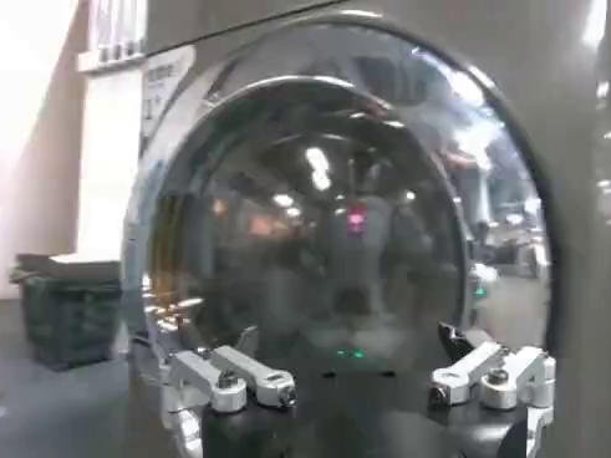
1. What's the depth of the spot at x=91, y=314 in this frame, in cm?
Close to 186 centimetres.
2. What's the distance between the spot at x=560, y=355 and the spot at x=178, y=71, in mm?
Around 588 millimetres, point to point.
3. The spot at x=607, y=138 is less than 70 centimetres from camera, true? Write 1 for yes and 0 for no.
1
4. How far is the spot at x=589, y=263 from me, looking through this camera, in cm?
The camera is 33 centimetres from the spot at x=589, y=263.
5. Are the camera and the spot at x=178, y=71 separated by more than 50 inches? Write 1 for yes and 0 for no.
0
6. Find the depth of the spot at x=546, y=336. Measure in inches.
I'd say 13 inches.
